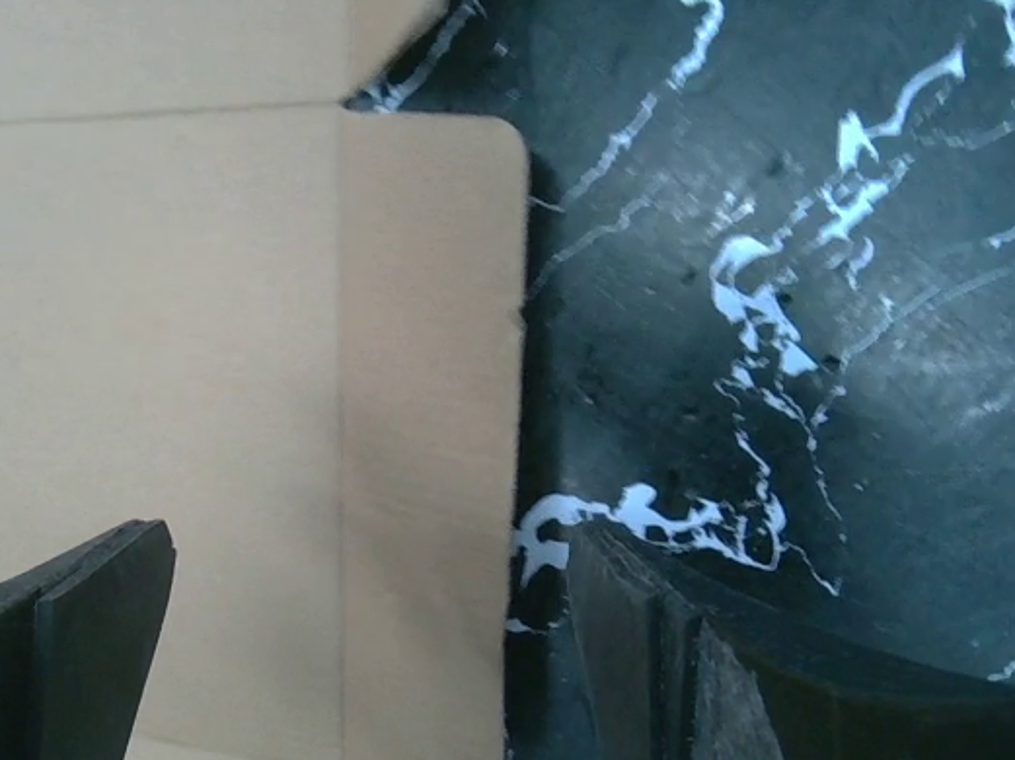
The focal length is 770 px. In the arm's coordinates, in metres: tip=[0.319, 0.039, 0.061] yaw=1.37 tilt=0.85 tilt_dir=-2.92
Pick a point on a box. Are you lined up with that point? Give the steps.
Box: pixel (106, 269)
Spot straight below the gripper: (428, 502)
Gap right in the picture ~ -0.097 m
Gap up in the picture ~ 0.057 m
Picture right, in the arm's axes = (cos(yaw), sin(yaw)) = (cos(1.37), sin(1.37)) = (0.199, 0.980)
Picture up, in the arm's axes = (-sin(yaw), cos(yaw)) = (-0.980, 0.199)
Move = gap right * picture right + gap up * picture up = -0.097 * (0.199, 0.980) + 0.057 * (-0.980, 0.199) = (-0.075, -0.084) m
Goal = tip + move = (0.319, 0.039) + (-0.075, -0.084) = (0.244, -0.045) m
Distance to move = sqrt((-0.075)**2 + (-0.084)**2) = 0.113 m
Lined up (within 0.02 m)? 0.113 >= 0.02, so no
